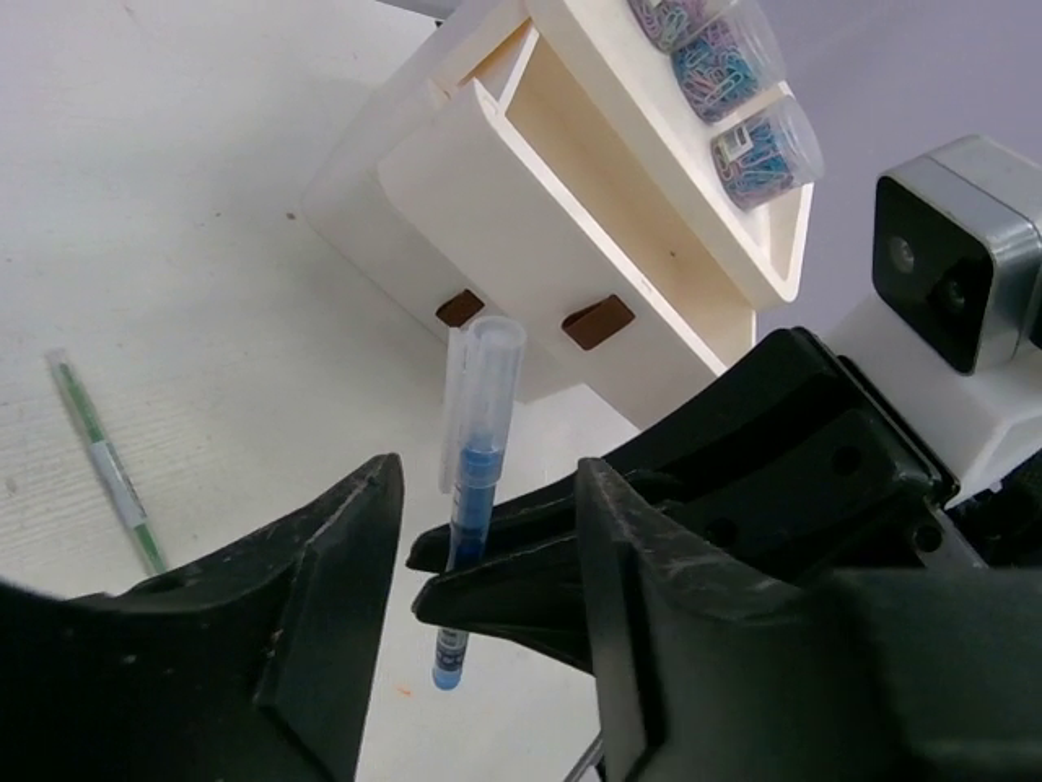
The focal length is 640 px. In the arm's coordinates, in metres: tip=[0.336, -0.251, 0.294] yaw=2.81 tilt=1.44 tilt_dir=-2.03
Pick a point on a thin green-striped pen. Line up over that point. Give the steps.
Thin green-striped pen: at (106, 463)
Spot straight below the gripper: (485, 468)
Gap right in the image ≈ -0.027 m
Gap up in the image ≈ 0.071 m
Image right, in the arm's axes = (cos(yaw), sin(yaw)) = (cos(2.81), sin(2.81)) = (-0.946, 0.326)
Image up, in the arm's axes = (-sin(yaw), cos(yaw)) = (-0.326, -0.946)
Move = gap right × image right + gap up × image up = -0.027 × (-0.946, 0.326) + 0.071 × (-0.326, -0.946) = (0.002, -0.076) m
Goal = tip + move = (0.336, -0.251) + (0.002, -0.076) = (0.338, -0.327) m
Distance to move = √(0.002² + (-0.076)²) = 0.076 m
Lined up to begin with (within 0.02 m)? 0.076 ≥ 0.02, so no
